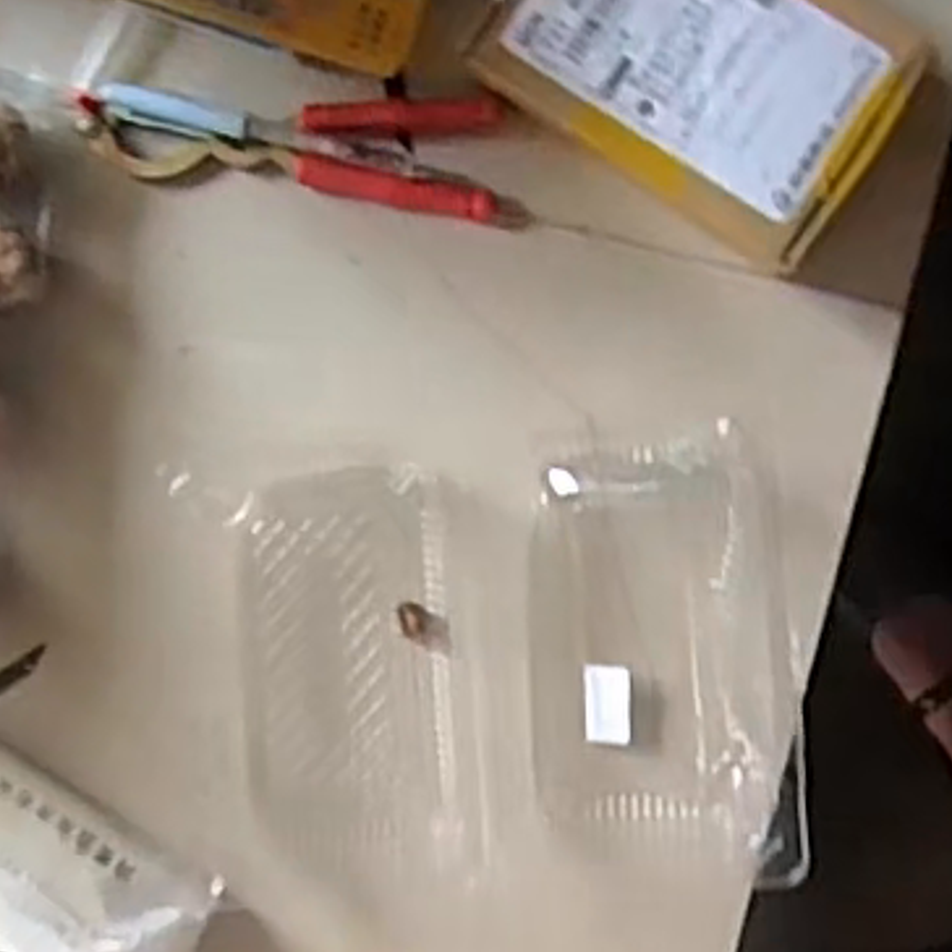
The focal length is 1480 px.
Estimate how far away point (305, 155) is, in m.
0.590
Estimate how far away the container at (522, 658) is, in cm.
59.1
